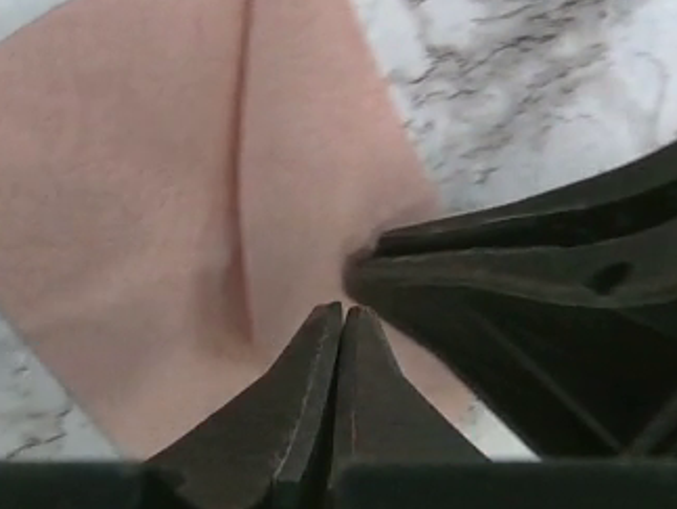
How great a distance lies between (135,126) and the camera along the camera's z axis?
17.7 centimetres

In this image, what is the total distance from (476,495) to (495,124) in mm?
227

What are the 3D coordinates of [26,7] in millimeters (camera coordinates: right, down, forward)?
(-60, -48, 160)

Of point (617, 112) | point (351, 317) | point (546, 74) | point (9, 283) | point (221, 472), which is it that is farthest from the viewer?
point (617, 112)

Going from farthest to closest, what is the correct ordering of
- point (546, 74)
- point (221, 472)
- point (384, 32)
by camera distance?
point (546, 74), point (384, 32), point (221, 472)

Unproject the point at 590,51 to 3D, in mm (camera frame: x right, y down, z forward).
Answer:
(86, -70, 274)

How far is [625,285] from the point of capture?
0.493 ft

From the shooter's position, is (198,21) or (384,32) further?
(384,32)

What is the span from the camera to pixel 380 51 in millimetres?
217

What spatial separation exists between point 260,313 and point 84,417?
0.05 m

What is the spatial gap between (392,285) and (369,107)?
4.9 cm

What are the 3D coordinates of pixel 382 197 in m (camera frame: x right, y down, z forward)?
(0.012, -0.016, 0.225)

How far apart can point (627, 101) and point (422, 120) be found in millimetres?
105

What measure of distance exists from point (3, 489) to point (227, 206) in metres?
0.16

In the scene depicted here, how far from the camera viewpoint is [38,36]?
0.530 feet

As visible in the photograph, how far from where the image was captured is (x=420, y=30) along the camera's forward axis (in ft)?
0.74

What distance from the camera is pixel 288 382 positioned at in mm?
106

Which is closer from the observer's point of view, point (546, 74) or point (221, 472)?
point (221, 472)

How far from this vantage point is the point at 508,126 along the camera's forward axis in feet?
0.83

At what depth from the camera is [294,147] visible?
204 millimetres

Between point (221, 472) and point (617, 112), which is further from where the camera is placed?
point (617, 112)

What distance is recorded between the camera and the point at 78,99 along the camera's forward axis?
16.8cm
